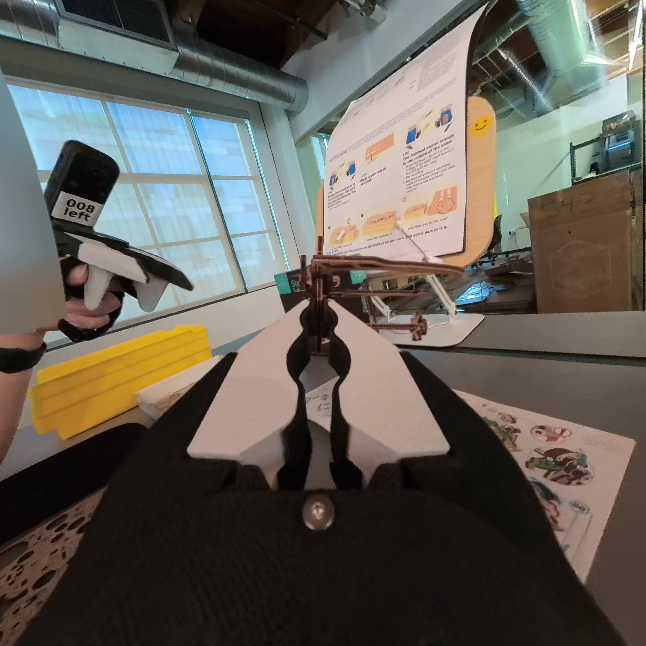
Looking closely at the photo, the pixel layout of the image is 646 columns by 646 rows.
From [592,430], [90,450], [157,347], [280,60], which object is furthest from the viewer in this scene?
[280,60]

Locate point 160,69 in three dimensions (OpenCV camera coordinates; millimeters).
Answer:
(-1293, -2020, 2159)

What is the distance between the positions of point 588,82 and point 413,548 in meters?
6.94

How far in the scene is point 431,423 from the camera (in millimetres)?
71

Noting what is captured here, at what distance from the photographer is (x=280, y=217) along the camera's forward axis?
3.67 meters

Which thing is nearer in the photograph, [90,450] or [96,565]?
[96,565]

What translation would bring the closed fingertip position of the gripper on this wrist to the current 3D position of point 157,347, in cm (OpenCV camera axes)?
(-31.9, 6.0, 37.2)

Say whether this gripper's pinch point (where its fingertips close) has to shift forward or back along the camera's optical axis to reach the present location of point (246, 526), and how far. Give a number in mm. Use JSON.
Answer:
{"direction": "back", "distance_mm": 105}

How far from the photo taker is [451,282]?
461.5 cm

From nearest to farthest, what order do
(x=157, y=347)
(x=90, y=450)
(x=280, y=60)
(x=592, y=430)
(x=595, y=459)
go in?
(x=595, y=459) < (x=592, y=430) < (x=90, y=450) < (x=157, y=347) < (x=280, y=60)

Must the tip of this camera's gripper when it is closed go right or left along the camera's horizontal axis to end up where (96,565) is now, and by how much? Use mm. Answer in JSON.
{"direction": "left", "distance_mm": 37}

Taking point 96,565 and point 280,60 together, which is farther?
point 280,60

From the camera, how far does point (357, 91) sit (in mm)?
2697

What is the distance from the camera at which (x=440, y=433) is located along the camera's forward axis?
68 millimetres

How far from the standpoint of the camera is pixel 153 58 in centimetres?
203.1

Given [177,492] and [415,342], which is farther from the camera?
[415,342]

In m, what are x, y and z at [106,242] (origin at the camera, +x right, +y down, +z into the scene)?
(-0.226, -0.084, 0.283)

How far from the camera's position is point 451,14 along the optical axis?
6.664 ft

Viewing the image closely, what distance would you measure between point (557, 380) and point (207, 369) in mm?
572

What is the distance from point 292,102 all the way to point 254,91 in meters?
0.50

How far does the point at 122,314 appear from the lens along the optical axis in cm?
252.5

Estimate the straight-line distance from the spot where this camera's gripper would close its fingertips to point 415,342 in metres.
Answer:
0.35

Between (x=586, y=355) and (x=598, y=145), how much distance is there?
6451 mm

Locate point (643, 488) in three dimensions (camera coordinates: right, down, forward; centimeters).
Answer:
(19.4, 10.0, 16.4)

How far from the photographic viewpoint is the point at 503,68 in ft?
14.26

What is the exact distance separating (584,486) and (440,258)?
0.939ft

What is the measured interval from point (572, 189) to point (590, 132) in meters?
4.09
